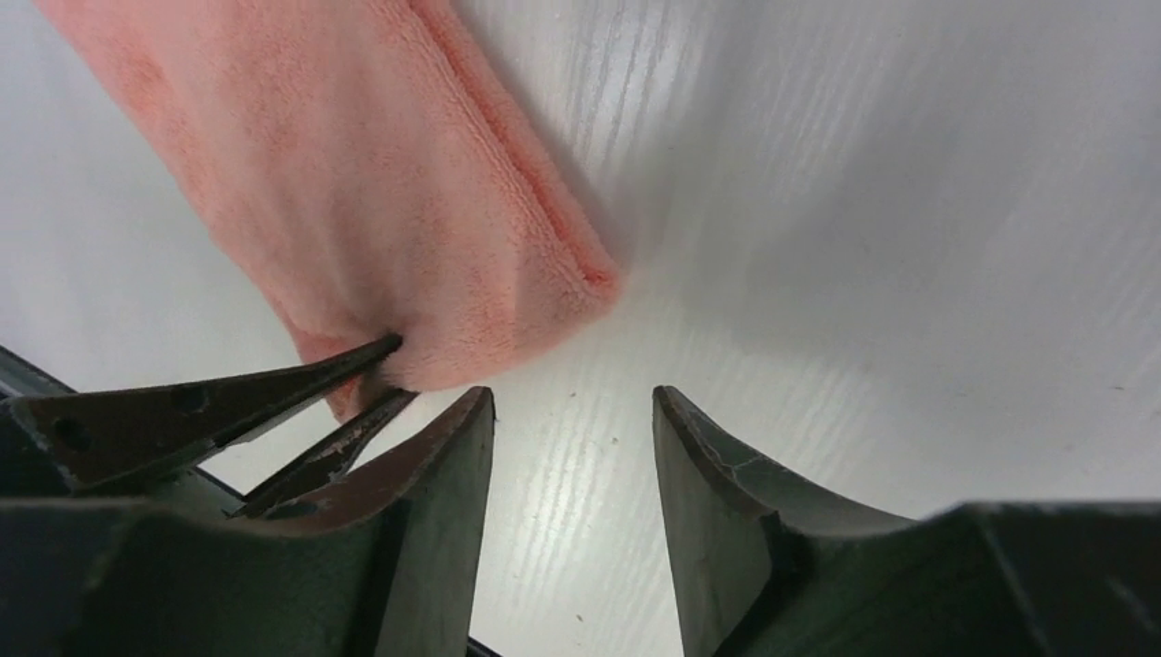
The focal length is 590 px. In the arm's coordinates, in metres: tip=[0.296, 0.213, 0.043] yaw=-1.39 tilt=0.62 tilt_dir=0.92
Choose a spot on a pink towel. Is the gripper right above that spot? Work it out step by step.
Pink towel: at (332, 123)
Where the gripper would land: (623, 340)
Gap right in the picture ≈ -0.094 m
Gap up in the picture ≈ 0.059 m
Picture right, in the arm's axes = (cos(yaw), sin(yaw)) = (cos(-1.39), sin(-1.39)) = (0.180, -0.984)
Picture up, in the arm's axes = (-sin(yaw), cos(yaw)) = (0.984, 0.180)
Move = gap right * picture right + gap up * picture up = -0.094 * (0.180, -0.984) + 0.059 * (0.984, 0.180) = (0.041, 0.103) m
Goal = tip + move = (0.296, 0.213) + (0.041, 0.103) = (0.337, 0.316) m
Distance to move = sqrt(0.041^2 + 0.103^2) = 0.111 m
Lined up (within 0.02 m)? 0.111 >= 0.02, so no
